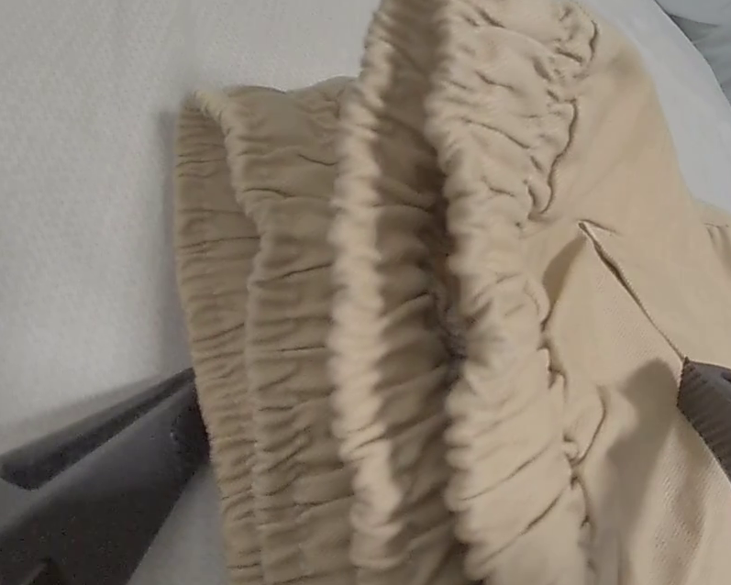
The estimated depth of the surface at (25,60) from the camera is 3.2 inches.
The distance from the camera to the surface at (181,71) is 4.1 inches.
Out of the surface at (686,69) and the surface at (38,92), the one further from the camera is the surface at (686,69).
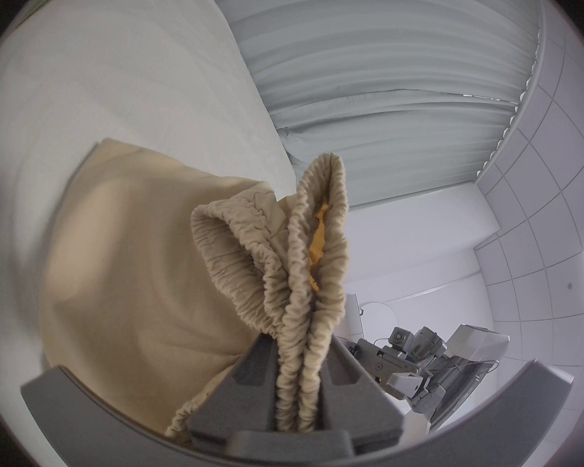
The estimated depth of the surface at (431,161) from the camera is 54.6 inches.
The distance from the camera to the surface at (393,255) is 79.9 inches.
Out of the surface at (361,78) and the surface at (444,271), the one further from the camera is the surface at (444,271).
